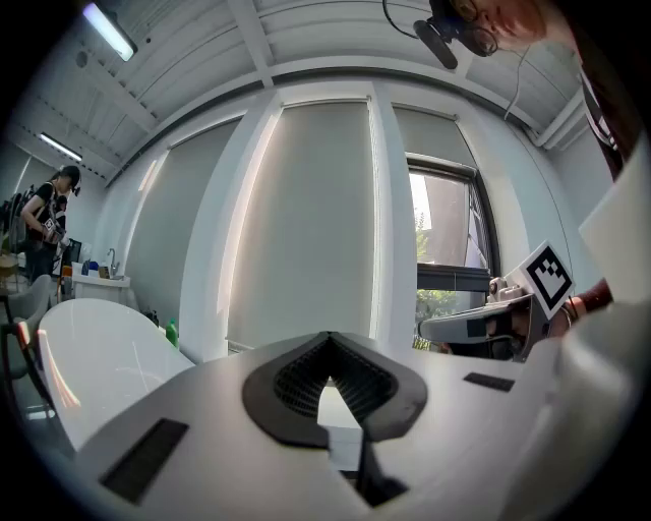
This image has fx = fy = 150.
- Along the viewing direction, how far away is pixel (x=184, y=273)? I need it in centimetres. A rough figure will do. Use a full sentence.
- Looking through the camera, pixel (x=184, y=273) is about 64 centimetres away.
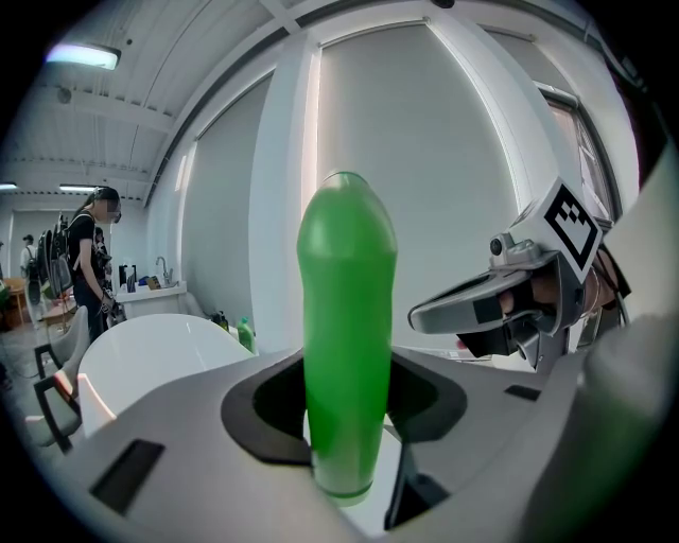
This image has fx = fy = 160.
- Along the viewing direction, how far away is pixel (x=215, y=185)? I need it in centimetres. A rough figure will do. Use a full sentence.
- Looking through the camera, pixel (x=215, y=185) is about 99 centimetres away.
